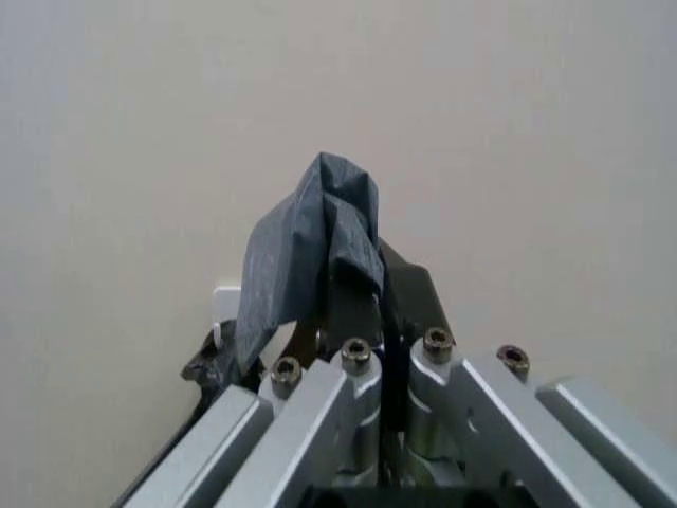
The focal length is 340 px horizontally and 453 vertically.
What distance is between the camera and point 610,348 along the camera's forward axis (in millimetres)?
309

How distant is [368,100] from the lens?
36.3 centimetres

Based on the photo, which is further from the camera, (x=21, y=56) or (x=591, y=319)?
(x=21, y=56)

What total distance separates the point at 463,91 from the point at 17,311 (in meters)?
0.56

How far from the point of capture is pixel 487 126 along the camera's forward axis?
0.34 metres

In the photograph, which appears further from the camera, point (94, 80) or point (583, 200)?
point (94, 80)

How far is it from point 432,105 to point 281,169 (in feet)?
0.54

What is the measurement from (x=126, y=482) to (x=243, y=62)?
38.4cm

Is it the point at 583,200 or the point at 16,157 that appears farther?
the point at 16,157

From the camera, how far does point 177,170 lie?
399mm

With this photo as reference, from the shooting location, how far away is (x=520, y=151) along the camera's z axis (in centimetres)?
33.2

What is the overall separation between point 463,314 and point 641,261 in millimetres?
159

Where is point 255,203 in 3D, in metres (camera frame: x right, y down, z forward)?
(-0.087, -0.044, 0.380)

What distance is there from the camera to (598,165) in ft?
1.04

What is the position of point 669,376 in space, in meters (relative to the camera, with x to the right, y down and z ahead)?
(0.294, 0.078, 0.299)

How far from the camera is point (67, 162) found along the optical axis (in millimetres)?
426

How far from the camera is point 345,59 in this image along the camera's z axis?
0.37m

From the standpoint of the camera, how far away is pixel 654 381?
0.30m

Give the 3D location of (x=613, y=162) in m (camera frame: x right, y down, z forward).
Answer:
(0.260, -0.066, 0.316)

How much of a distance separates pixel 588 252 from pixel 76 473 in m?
0.58

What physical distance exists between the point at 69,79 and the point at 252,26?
24.5cm
